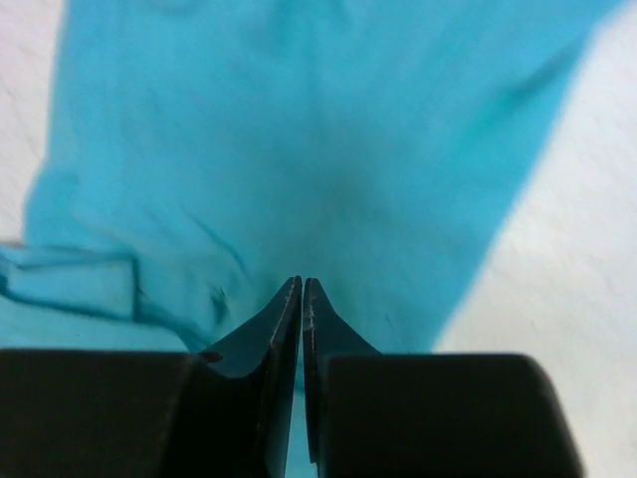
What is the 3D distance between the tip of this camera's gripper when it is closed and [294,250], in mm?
37

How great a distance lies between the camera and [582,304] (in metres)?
0.178

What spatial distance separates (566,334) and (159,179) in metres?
0.204

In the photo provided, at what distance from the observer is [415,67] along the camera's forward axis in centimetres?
16.4

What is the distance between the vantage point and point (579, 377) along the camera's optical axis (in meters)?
0.184

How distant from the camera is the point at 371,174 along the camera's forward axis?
17.5 cm

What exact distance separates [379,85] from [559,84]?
0.076 meters

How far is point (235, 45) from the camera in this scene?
0.169 metres

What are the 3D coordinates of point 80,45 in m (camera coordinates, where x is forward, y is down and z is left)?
(0.175, -0.091, 0.108)

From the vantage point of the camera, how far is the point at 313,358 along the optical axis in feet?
0.259

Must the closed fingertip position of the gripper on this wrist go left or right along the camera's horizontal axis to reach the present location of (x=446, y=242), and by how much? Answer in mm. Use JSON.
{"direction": "right", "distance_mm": 64}

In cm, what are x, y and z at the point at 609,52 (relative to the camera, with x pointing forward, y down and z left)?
(16.0, -8.0, -12.1)

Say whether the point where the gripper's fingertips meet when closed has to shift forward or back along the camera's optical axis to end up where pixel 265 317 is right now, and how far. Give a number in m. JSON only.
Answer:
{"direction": "back", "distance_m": 0.045}

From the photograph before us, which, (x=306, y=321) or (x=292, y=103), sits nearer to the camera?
(x=306, y=321)

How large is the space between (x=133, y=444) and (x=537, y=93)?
188 mm

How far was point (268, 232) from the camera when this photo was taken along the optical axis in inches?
7.20

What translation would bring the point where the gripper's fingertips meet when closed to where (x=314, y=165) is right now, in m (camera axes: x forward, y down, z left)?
(0.028, -0.052, -0.004)

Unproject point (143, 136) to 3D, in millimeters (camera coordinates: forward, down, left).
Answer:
(180, -50, 81)

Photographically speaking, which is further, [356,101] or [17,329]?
[17,329]

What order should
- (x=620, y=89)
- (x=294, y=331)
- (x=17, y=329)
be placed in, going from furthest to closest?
1. (x=17, y=329)
2. (x=620, y=89)
3. (x=294, y=331)

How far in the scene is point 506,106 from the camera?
6.47 inches

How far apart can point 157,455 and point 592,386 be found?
0.217 m

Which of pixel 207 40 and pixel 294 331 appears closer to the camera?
pixel 294 331

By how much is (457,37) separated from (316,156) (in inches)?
3.00

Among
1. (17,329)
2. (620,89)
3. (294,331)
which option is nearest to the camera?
(294,331)

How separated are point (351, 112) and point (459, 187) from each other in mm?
58

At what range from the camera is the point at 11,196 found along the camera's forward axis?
7.45 inches
